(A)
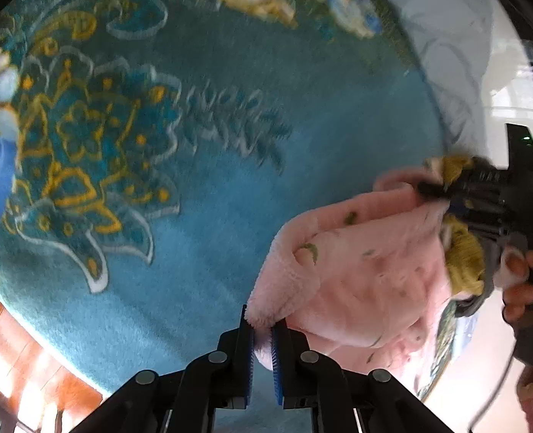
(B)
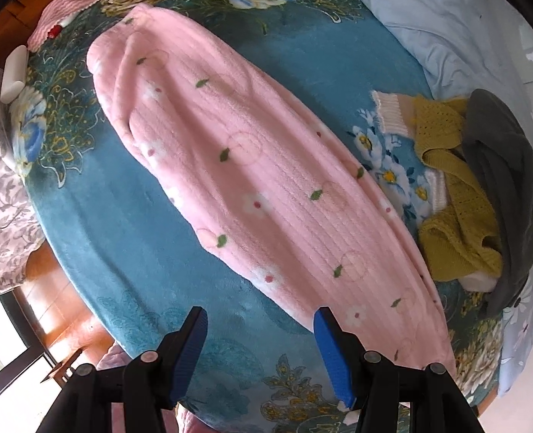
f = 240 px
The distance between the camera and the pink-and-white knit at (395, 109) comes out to 32 cm.
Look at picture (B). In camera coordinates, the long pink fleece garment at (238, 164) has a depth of 25 cm.
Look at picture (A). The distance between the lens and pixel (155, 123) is 14 cm.
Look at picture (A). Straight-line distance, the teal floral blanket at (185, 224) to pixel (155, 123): 8 cm.
